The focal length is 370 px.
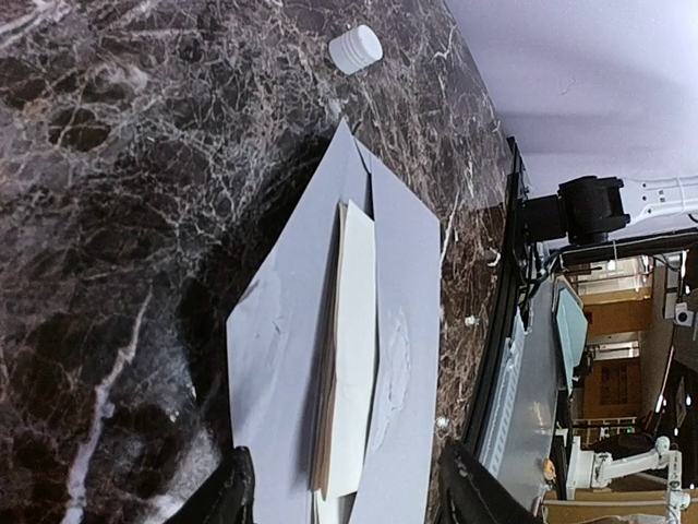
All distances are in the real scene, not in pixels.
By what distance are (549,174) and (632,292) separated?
5.095 m

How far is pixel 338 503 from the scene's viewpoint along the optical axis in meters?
0.140

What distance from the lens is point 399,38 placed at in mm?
276

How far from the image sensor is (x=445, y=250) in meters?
0.272

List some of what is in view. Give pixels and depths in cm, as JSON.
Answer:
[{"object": "letter", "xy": [354, 359], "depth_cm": 15.6}, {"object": "envelope", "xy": [272, 359], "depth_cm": 12.6}]

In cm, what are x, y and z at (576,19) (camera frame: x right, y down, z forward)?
(37.4, -38.5, 42.1)

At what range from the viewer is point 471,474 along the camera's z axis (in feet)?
0.236

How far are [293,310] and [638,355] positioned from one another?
589.3 cm

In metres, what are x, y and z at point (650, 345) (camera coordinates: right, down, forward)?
(4.400, 1.162, 3.944)

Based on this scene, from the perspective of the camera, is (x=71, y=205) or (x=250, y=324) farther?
(x=250, y=324)

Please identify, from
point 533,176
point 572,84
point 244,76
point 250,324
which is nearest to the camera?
point 250,324

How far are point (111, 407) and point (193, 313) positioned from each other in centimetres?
4.0

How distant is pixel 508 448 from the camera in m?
0.359

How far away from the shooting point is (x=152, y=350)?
3.94 inches

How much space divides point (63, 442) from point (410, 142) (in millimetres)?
256

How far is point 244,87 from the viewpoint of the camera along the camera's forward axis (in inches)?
5.54

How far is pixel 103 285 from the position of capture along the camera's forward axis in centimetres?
9.1

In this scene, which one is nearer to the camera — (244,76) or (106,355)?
(106,355)
